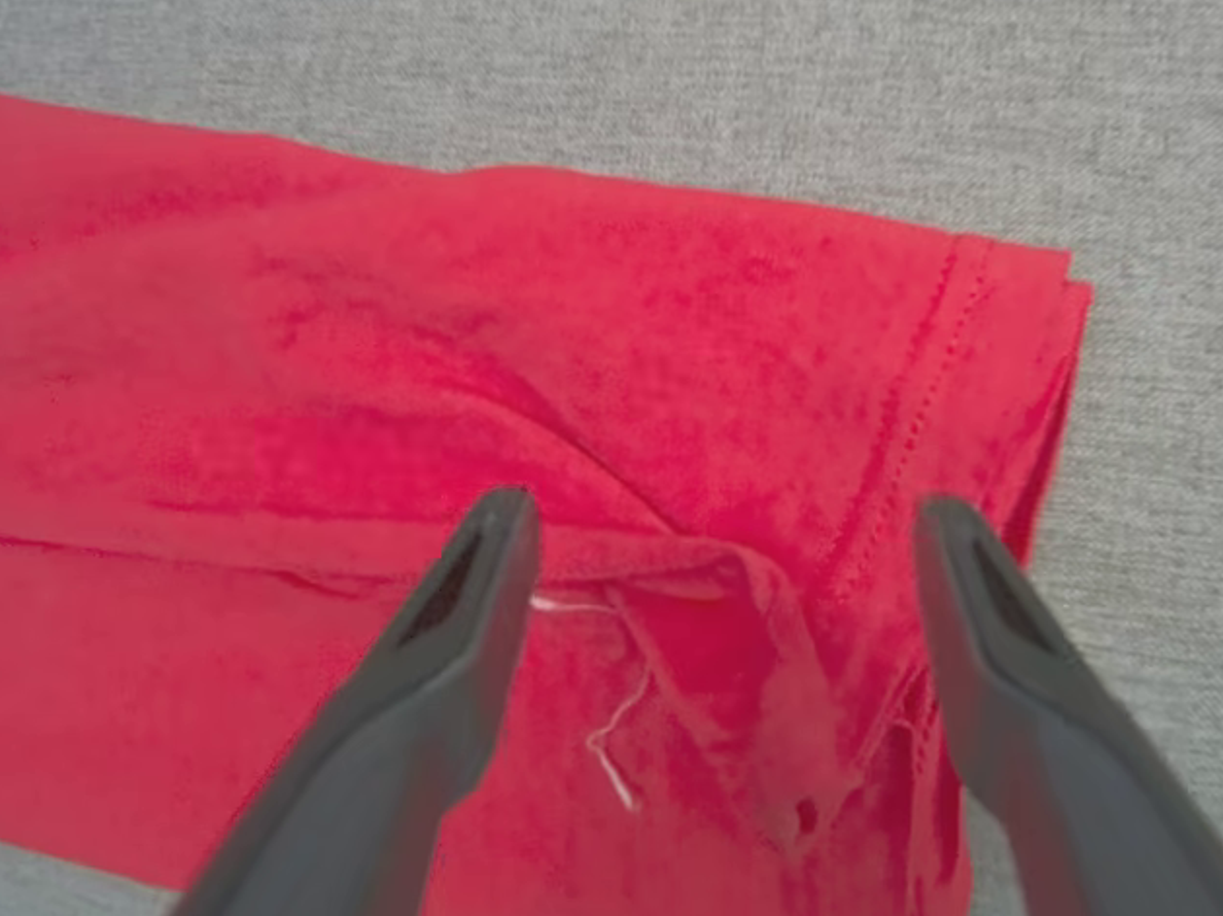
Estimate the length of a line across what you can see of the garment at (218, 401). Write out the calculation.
Physical size ≈ 13.7 cm
Opposite edges: (128, 873), (269, 138)
Apparent size = √((269 − 128)² + (873 − 138)²) = 748 px
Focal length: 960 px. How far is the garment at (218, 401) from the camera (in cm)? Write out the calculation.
Depth = focal length × physical size ÷ apparent size = 960 × 13.7 ÷ 748 = 17.6 cm
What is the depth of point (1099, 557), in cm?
14.6
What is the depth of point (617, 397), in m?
0.155
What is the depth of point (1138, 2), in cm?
15.1
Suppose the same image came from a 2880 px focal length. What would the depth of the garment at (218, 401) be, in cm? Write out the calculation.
Depth = focal length × physical size ÷ apparent size = 2880 × 13.7 ÷ 748 = 52.7 cm
